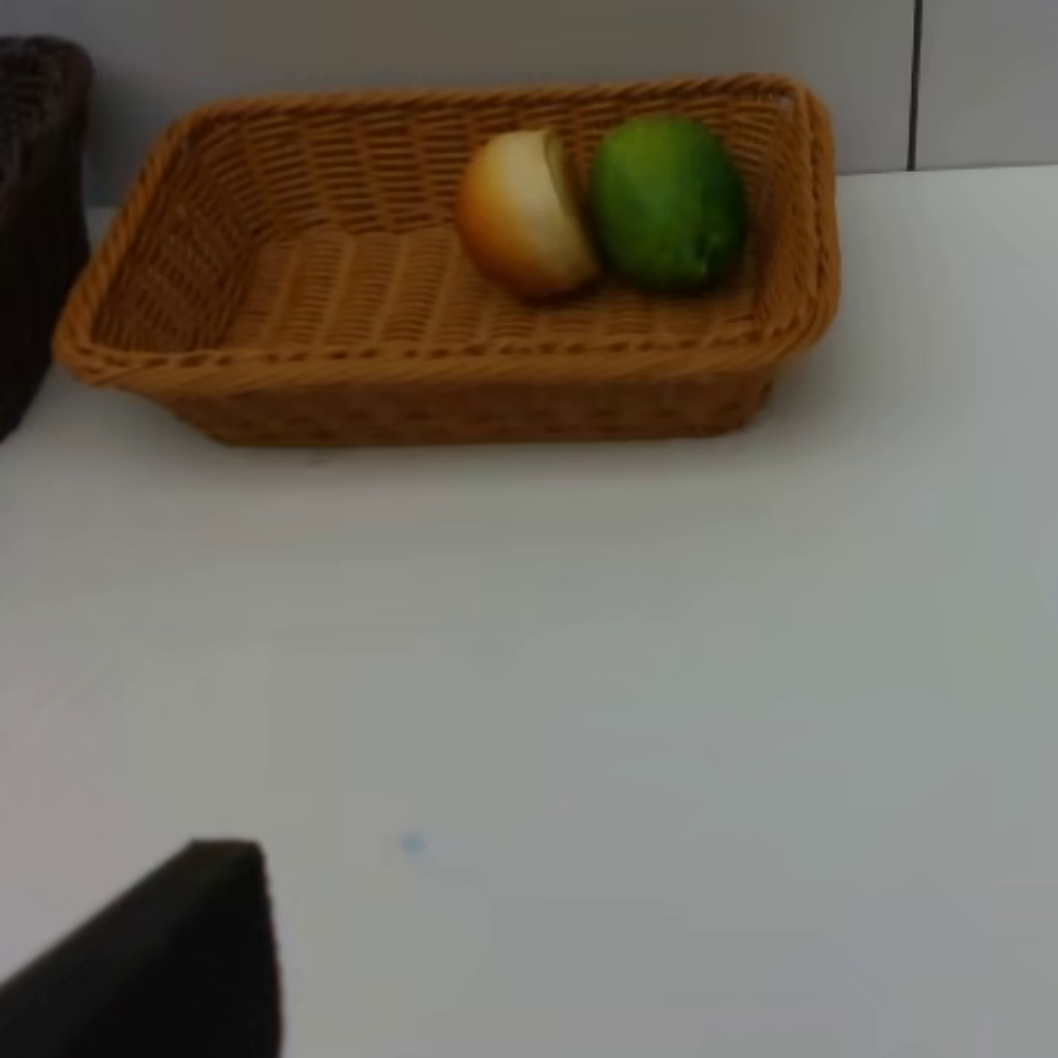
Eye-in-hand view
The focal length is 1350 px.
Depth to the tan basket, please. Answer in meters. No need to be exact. About 0.56 m.
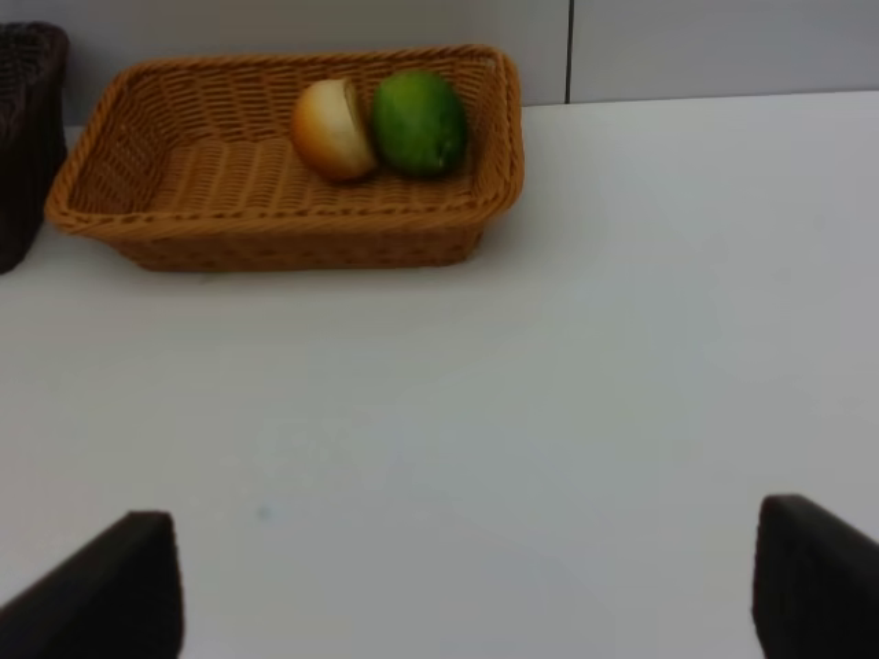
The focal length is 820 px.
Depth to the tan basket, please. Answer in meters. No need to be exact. About 0.46 m.
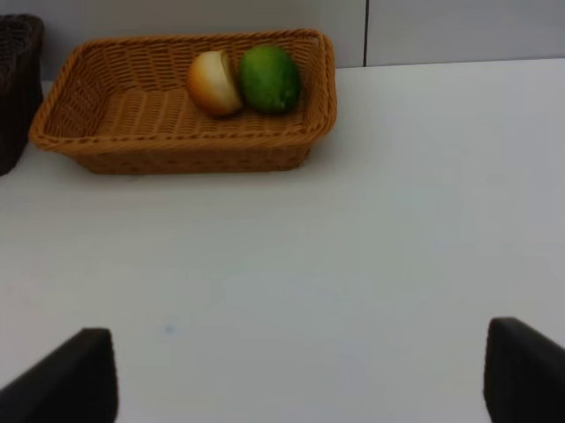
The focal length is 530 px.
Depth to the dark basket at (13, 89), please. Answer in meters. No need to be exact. About 0.50 m.
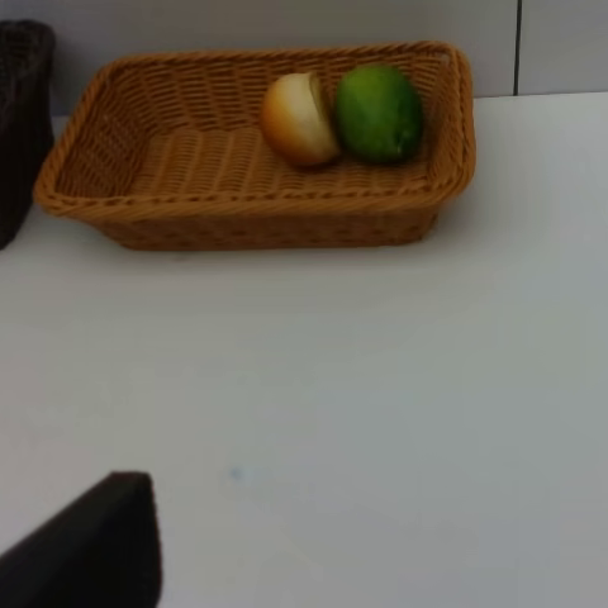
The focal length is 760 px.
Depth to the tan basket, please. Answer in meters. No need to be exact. About 0.46 m.
